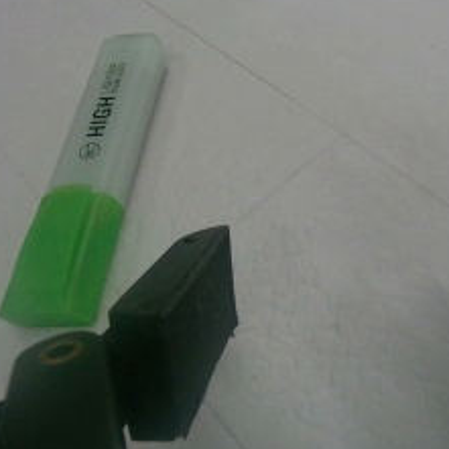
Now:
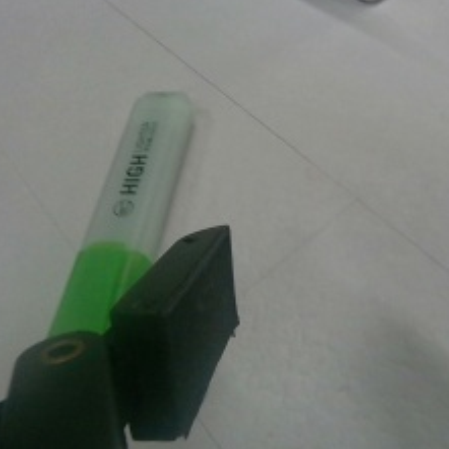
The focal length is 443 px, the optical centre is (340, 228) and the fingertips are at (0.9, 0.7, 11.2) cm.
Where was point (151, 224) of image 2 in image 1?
[120, 167]
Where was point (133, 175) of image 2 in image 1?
[99, 117]
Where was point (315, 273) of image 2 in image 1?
[300, 210]
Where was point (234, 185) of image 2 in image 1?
[211, 127]
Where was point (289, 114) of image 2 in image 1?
[268, 53]
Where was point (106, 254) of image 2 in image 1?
[72, 198]
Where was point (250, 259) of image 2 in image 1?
[230, 199]
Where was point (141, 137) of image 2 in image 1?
[108, 78]
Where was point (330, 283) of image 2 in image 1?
[315, 220]
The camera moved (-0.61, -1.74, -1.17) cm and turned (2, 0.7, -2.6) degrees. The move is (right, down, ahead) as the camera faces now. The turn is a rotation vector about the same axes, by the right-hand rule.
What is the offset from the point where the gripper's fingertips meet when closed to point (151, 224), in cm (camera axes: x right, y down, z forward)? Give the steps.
Match in image 1: (120, 167)
Lens distortion: small
Corrected for the turn = (120, 167) rotated by (-2, -0.7, 2.6) degrees = (117, 172)
Disparity in y = 172 − 224 = -52 px
Pixels from centre = 172 − 228 = -56 px
Depth = (focal length × move down − pixels from centre × move ahead) / disparity = (443 × (-1.74) − (-56) × (-1.17)) / (-52) = (-770.82 − 65.52) / (-52) = -836.34 / (-52) = 16.1 cm
Right of the camera = (x − centre x) × depth / focal length = (151 − 340) × 16.1 / 443 = -6.9 cm
Down from the camera = (y − centre y) × depth / focal length = (224 − 228) × 16.1 / 443 = -0.1 cm
From the fingertips = (right, down, depth) − fingertips = (-6.9, -0.1, 16.1) − (0.9, 0.7, 11.2) = (-7.8, -0.8, 4.9) cm
Between the fingers? no
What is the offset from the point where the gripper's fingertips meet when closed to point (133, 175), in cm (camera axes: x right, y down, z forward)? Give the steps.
Match in image 1: (99, 117)
Lens distortion: small
Corrected for the turn = (99, 117) rotated by (-2, -0.7, 2.6) degrees = (99, 122)
Disparity in y = 122 − 175 = -53 px
Pixels from centre = 122 − 228 = -106 px
Depth = (focal length × move down − pixels from centre × move ahead) / disparity = (443 × (-1.74) − (-106) × (-1.17)) / (-53) = (-770.82 − 124.02) / (-53) = -894.84 / (-53) = 16.9 cm
Right of the camera = (x − centre x) × depth / focal length = (133 − 340) × 16.9 / 443 = -7.9 cm
Down from the camera = (y − centre y) × depth / focal length = (175 − 228) × 16.9 / 443 = -2.0 cm
From the fingertips = (right, down, depth) − fingertips = (-7.9, -2.0, 16.9) − (0.9, 0.7, 11.2) = (-8.8, -2.7, 5.7) cm
Between the fingers? no
